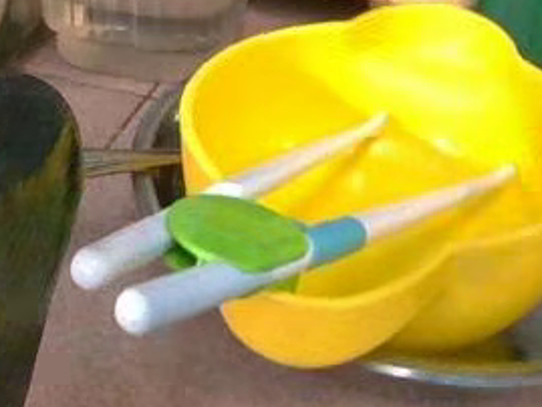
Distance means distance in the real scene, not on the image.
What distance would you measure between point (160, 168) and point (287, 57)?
0.170 ft

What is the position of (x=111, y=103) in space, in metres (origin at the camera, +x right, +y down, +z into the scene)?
(-0.062, -0.039, 0.310)

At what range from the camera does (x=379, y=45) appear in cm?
25.3

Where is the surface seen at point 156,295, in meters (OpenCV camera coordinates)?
(-0.017, 0.013, 0.125)

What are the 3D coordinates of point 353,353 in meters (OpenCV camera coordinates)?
(0.016, 0.029, 0.166)

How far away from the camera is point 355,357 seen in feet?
0.545

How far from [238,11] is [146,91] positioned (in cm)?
5.6

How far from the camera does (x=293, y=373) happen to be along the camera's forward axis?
209mm

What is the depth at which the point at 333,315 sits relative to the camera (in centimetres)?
15.8

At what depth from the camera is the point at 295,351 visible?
16.7 cm

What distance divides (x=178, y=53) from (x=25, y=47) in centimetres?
6.2

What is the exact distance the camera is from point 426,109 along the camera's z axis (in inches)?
10.07

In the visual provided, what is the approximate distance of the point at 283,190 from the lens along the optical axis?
0.246 metres

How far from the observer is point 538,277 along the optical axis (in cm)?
18.6

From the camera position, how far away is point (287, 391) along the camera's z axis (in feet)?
0.671
